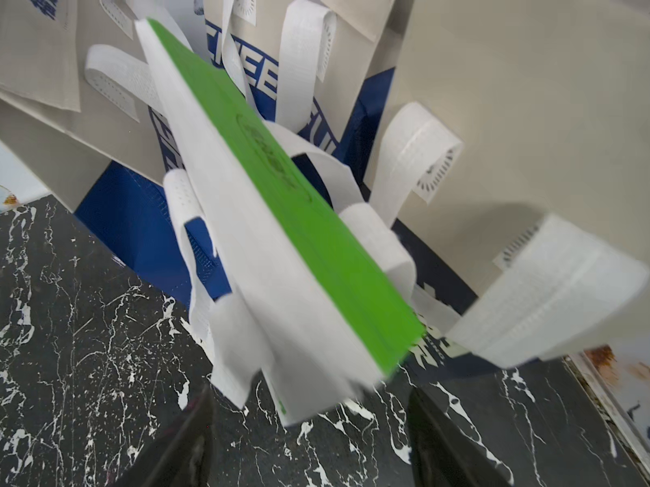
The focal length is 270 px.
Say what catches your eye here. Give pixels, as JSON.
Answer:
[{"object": "green-and-white bag", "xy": [254, 252]}]

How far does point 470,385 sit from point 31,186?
663 mm

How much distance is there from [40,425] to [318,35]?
1.462 ft

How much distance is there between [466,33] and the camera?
94 mm

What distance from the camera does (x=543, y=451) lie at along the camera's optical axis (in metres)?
0.258

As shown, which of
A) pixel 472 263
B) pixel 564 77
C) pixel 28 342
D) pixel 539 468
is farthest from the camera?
pixel 28 342

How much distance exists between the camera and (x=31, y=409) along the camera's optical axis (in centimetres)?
28.6

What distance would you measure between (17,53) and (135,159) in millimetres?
53

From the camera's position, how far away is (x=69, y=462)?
266mm

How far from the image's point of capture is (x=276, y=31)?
195 millimetres

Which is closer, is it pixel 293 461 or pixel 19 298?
pixel 293 461

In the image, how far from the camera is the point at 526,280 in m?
0.088

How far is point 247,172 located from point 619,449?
15.37 inches

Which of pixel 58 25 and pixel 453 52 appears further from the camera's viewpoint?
pixel 58 25

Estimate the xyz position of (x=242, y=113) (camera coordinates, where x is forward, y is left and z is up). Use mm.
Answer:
(89, 27, 40)

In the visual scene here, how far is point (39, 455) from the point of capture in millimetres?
269

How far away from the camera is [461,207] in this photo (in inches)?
4.80

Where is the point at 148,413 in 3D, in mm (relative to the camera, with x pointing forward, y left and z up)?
(281, 190, -170)
